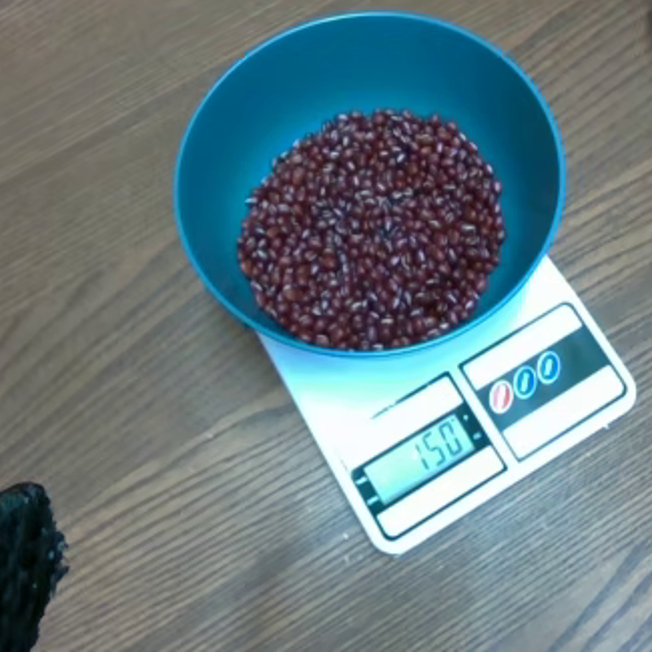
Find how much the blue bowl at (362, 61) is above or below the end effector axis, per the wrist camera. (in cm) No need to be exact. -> Around 3 centimeters up, I think.
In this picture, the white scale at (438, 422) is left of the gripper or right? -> Looks like right.
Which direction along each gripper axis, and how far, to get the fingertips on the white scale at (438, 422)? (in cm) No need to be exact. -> It's 3 centimeters right, 13 centimeters down and 19 centimeters forward in the gripper's frame.
